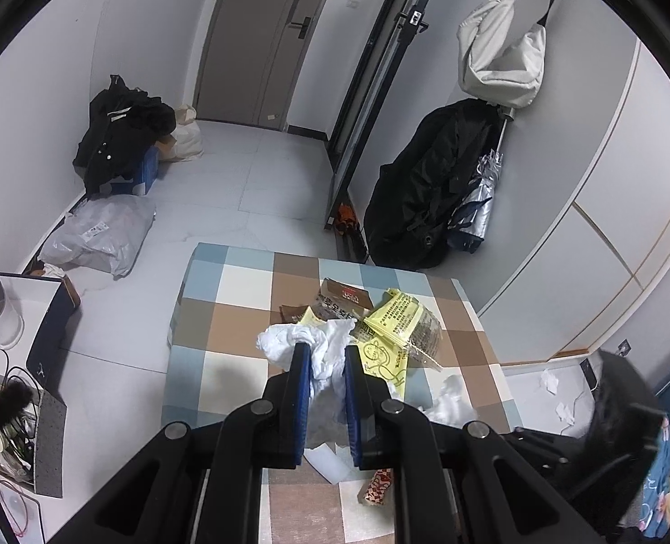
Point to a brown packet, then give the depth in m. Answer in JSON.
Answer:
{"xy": [346, 296], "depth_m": 0.329}

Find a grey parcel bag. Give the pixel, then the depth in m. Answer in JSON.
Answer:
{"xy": [98, 235], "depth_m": 0.624}

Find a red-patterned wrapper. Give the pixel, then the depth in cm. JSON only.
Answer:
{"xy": [377, 486], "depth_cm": 19.0}

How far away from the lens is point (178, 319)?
25.3 cm

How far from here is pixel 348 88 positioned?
1.776 m

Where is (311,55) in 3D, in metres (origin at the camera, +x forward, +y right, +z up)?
(1.730, -0.167, 1.735)

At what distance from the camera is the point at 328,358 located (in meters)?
0.117

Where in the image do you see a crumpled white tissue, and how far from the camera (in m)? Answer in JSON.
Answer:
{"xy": [320, 344], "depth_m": 0.123}

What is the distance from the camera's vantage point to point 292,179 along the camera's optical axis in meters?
1.498

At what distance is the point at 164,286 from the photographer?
0.737 metres

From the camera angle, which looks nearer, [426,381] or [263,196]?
[426,381]

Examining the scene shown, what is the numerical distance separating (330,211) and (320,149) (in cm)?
115.3

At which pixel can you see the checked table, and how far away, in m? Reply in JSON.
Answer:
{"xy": [239, 312], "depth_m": 0.288}

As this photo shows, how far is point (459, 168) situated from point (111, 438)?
949mm

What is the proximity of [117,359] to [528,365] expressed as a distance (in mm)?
1414

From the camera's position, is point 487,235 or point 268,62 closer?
point 487,235

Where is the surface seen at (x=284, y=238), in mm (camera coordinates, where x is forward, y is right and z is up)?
(1090, -199, 134)

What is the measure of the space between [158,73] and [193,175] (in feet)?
2.684

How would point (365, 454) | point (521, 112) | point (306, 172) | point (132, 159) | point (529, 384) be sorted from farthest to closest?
1. point (306, 172)
2. point (529, 384)
3. point (132, 159)
4. point (521, 112)
5. point (365, 454)

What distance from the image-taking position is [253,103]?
6.434ft

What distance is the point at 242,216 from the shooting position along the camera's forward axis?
1110 millimetres

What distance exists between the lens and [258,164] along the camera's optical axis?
1520 mm
